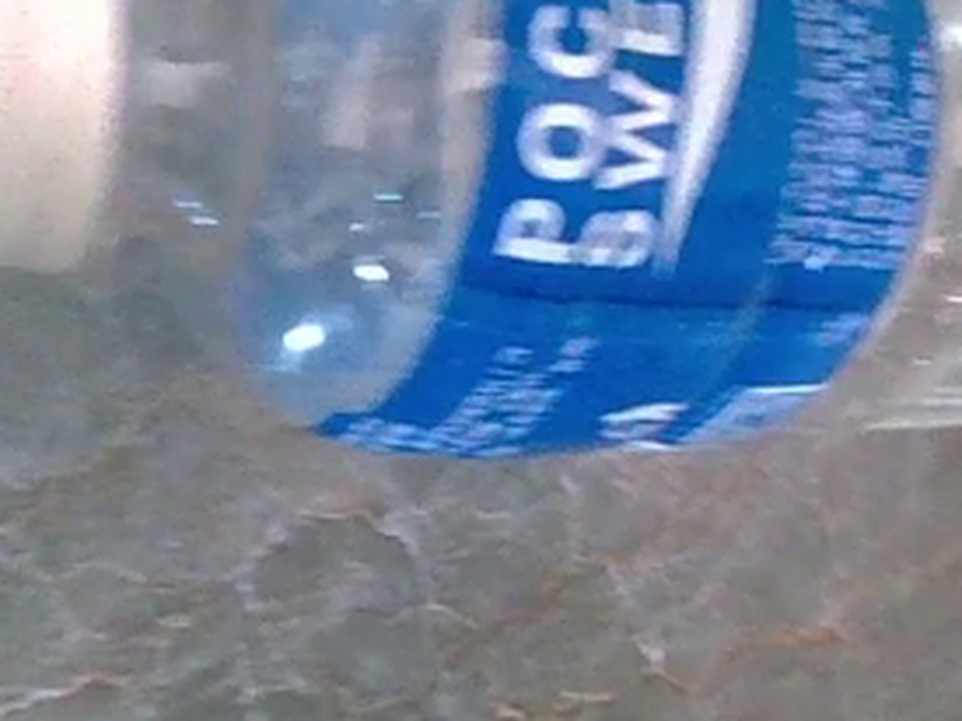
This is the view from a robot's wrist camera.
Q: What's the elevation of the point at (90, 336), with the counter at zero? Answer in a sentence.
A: Measured up from the counter, the point at (90, 336) is at 0.0 cm.
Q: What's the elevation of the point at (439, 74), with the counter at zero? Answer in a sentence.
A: Measured up from the counter, the point at (439, 74) is at 5.6 cm.
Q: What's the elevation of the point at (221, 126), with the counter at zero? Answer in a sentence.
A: Measured up from the counter, the point at (221, 126) is at 4.6 cm.
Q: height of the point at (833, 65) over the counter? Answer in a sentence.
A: Measured up from the counter, the point at (833, 65) is at 6.4 cm.
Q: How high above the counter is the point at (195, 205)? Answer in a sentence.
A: Relative to the counter, the height of the point at (195, 205) is 4.5 cm.
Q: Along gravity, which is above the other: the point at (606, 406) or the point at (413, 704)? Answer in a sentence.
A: The one that's higher is the point at (606, 406).
